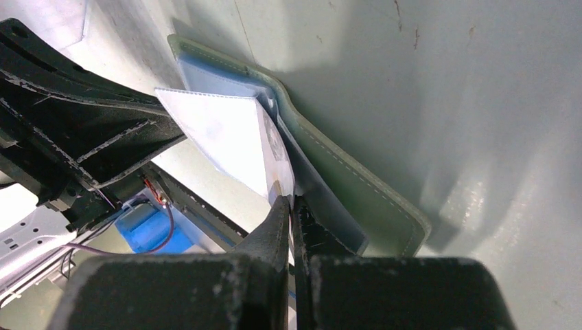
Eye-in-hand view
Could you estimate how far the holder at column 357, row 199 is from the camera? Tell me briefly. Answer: The holder at column 357, row 199 sits 13.3 cm from the camera.
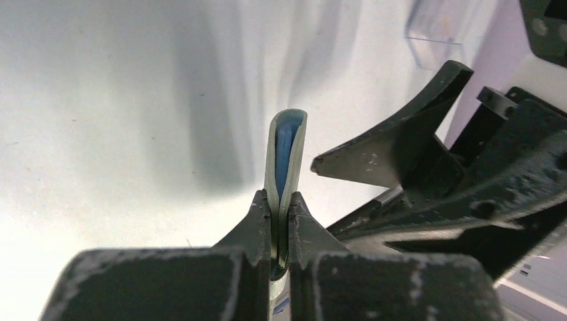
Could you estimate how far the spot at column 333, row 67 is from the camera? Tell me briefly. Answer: The spot at column 333, row 67 sits 25.2 cm from the camera.
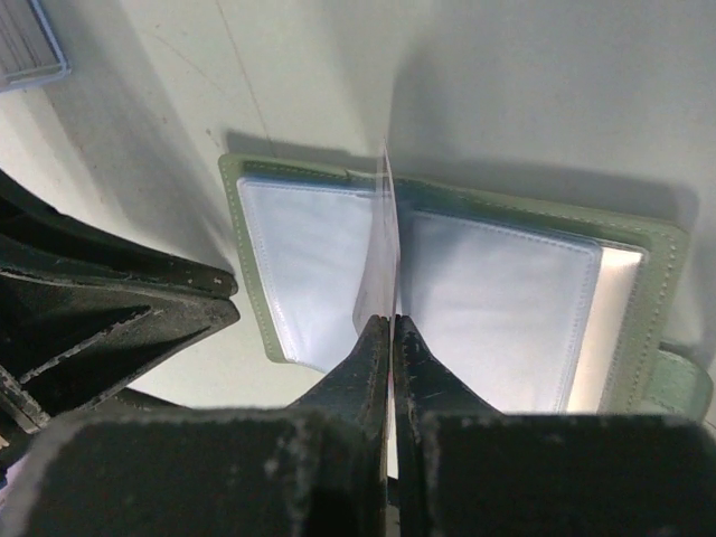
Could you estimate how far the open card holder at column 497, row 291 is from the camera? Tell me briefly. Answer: The open card holder at column 497, row 291 sits 14.5 cm from the camera.
